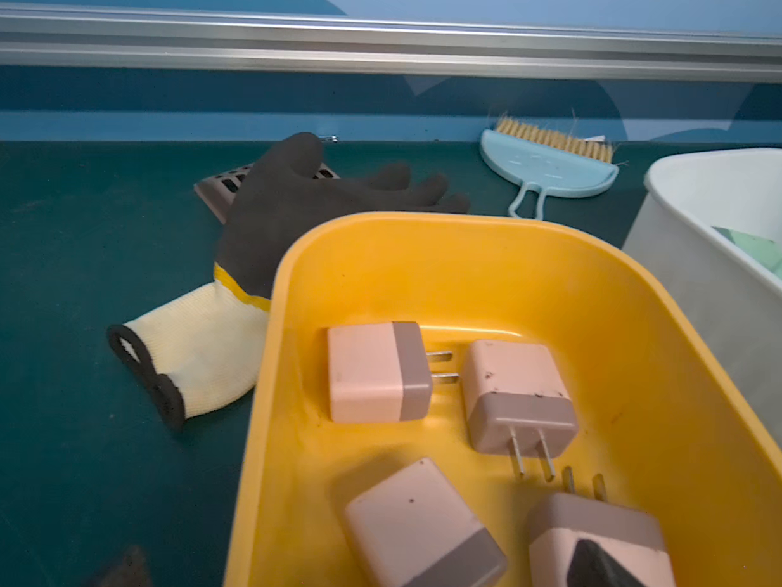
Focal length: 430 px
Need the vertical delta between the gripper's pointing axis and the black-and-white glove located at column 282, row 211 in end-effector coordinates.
Up 1.9 centimetres.
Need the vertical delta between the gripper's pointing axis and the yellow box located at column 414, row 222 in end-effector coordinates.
Up 2.9 centimetres.
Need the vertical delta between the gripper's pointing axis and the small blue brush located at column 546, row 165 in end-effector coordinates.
Up 2.1 centimetres.
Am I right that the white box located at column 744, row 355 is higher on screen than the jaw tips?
Yes.
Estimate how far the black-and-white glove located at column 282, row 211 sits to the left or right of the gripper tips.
Left 4.4 centimetres.
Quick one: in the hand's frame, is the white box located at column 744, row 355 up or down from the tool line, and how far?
Down 2.2 centimetres.
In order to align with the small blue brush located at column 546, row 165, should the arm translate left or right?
Right.
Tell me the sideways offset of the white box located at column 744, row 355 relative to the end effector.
Right 18.0 centimetres.
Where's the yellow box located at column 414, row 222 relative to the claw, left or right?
Right.
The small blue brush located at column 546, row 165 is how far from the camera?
36.2 centimetres.
